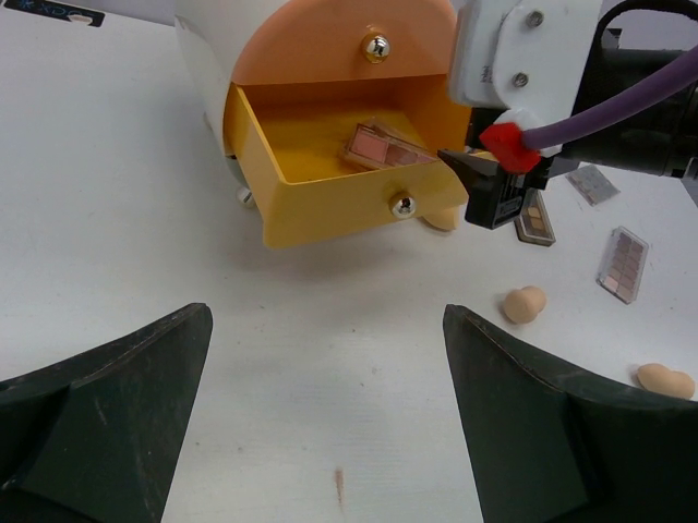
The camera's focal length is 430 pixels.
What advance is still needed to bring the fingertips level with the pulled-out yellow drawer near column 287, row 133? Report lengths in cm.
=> 28 cm.
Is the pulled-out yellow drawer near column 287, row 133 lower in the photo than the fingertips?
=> No.
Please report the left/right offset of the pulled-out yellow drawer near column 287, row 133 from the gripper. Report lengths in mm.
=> Left by 49 mm.
